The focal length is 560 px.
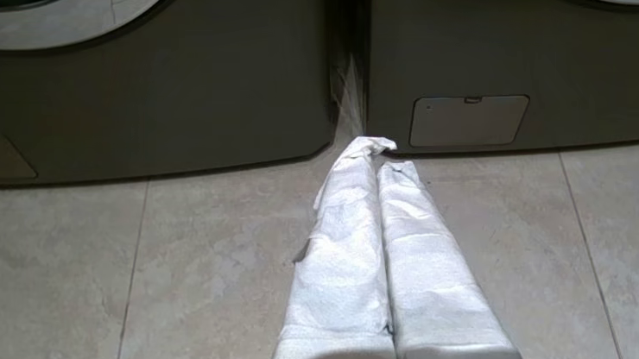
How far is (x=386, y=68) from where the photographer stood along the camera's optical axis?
77.6 centimetres

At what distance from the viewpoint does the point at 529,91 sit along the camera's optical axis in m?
0.802

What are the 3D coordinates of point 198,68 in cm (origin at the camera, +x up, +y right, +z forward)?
(14.4, -15.8, 74.6)

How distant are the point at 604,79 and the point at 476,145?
0.203m

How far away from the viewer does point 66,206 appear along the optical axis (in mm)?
928

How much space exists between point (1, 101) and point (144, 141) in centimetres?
19.3

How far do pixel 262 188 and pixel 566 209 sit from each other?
480 mm

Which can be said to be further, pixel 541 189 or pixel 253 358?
pixel 541 189

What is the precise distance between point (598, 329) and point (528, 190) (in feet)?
0.777

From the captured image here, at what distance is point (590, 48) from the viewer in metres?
0.740

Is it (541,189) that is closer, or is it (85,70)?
(85,70)

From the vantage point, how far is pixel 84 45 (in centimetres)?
68.3

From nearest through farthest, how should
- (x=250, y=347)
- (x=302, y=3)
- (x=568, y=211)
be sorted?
1. (x=302, y=3)
2. (x=250, y=347)
3. (x=568, y=211)

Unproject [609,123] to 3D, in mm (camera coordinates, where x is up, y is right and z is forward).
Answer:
(86, 445, 873)

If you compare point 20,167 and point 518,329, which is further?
point 20,167

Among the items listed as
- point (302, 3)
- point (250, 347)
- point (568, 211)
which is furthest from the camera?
point (568, 211)

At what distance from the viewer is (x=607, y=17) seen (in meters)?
0.696

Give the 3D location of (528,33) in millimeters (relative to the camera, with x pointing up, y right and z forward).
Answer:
(183, 261, 713)

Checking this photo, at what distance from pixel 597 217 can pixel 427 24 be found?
0.414 m

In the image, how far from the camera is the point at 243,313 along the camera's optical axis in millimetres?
806

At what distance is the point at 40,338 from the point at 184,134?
0.358 meters

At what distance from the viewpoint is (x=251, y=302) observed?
0.814 m

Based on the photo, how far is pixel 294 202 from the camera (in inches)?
35.78
